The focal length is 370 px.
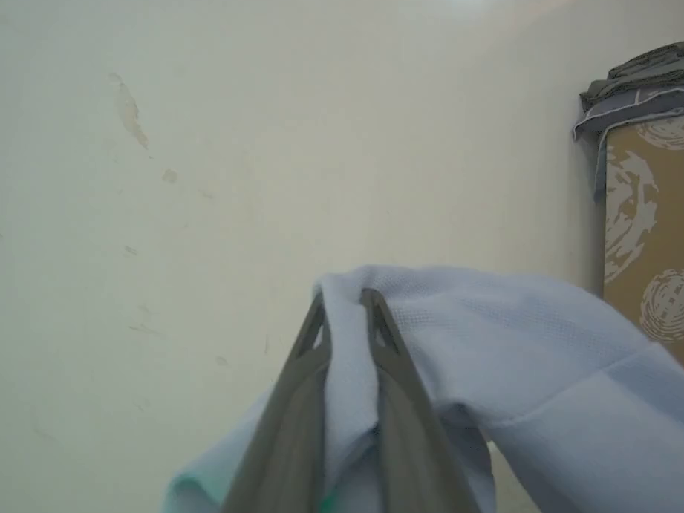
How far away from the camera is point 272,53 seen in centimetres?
51.5

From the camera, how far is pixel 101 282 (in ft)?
1.388

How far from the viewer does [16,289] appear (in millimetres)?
387

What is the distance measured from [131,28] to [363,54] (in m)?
0.329

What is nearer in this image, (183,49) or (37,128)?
(37,128)

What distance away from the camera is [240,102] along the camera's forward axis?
1.631 feet

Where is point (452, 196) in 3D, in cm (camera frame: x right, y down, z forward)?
(20.3, -11.1, 66.4)

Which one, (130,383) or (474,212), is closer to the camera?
(130,383)

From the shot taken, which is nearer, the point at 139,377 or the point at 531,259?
the point at 139,377

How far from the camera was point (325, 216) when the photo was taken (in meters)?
0.551

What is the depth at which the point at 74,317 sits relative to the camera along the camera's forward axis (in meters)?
0.411

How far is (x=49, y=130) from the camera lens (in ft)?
1.311

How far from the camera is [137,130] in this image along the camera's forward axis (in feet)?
1.444

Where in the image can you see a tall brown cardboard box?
(674, 234)

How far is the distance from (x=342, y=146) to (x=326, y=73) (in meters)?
0.112

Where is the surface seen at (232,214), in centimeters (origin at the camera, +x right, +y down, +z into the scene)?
(-14.4, -5.5, 49.1)

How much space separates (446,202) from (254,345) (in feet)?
1.340

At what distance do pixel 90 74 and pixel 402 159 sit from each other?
0.441 meters
